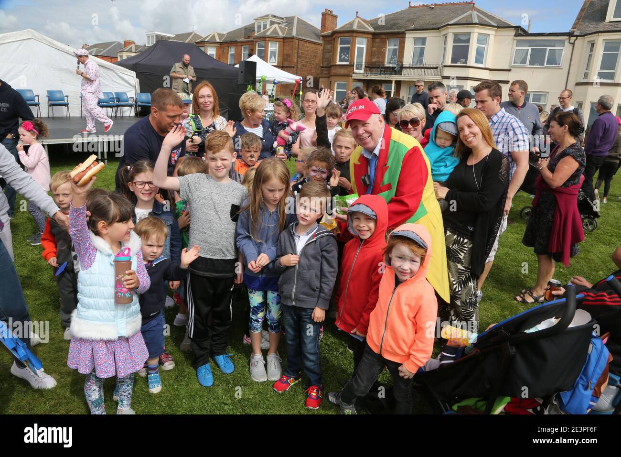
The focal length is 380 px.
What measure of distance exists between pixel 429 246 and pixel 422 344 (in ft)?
2.17

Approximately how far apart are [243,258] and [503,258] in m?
5.03

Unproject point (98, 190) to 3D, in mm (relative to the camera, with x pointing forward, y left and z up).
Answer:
(2912, 1612, 285)

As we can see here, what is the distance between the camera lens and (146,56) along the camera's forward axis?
19922 millimetres

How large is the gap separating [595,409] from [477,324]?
5.09 feet

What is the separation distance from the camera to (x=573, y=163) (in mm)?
4398

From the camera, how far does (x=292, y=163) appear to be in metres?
12.6

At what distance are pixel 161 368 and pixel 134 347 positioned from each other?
3.06 feet

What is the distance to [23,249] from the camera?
5.82 m

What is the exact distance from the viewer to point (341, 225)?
3.67 meters

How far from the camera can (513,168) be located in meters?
4.82

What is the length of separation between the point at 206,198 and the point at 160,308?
0.98 metres

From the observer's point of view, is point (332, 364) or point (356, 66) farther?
point (356, 66)

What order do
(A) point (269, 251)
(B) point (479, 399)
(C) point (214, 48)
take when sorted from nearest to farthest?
1. (B) point (479, 399)
2. (A) point (269, 251)
3. (C) point (214, 48)

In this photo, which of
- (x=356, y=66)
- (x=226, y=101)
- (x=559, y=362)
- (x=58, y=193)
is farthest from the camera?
(x=356, y=66)

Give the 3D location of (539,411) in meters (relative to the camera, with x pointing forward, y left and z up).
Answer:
(2.54, -1.52, -1.21)

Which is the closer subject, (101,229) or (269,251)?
(101,229)

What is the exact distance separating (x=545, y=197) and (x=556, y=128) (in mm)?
853

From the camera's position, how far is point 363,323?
2.91 meters

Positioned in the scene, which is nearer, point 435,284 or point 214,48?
point 435,284

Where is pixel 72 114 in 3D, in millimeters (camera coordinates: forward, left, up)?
(17000, 10552, 5048)

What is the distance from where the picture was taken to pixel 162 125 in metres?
3.80

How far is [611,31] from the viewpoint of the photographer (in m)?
26.4
